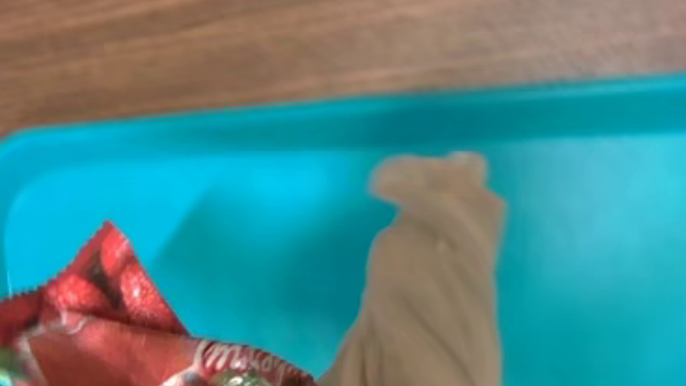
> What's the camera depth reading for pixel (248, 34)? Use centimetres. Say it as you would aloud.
twenty-three centimetres
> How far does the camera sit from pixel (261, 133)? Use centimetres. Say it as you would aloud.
twenty-two centimetres
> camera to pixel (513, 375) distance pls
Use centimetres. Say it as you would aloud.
twenty-one centimetres
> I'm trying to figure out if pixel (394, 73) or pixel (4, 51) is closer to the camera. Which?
pixel (394, 73)
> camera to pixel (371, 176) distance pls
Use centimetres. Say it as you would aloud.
twenty-two centimetres
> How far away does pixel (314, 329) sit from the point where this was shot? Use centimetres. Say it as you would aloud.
twenty-three centimetres
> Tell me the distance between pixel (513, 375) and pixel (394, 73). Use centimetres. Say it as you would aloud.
twelve centimetres
